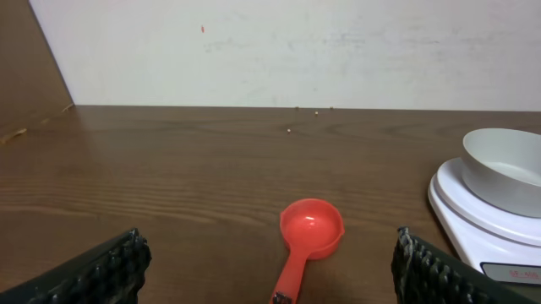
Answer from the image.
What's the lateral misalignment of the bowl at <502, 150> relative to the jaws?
right: 28.1 cm
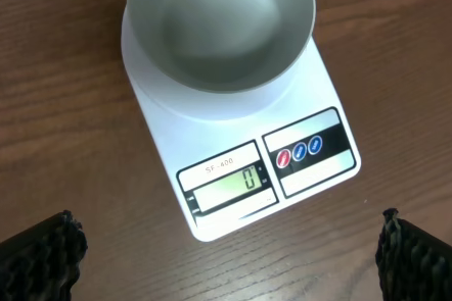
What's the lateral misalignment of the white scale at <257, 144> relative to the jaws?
right: 1.9 cm
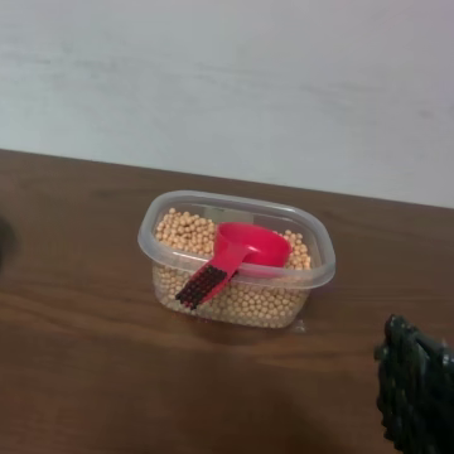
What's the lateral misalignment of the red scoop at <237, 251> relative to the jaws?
right: 5.2 cm
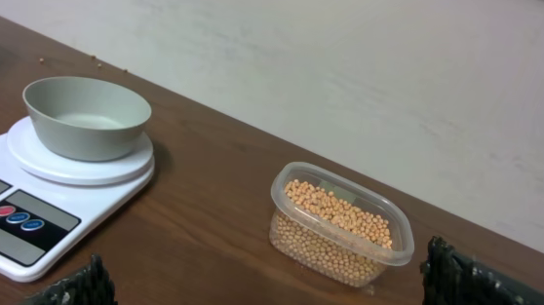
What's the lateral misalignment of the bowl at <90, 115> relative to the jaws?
left: 20.4 cm
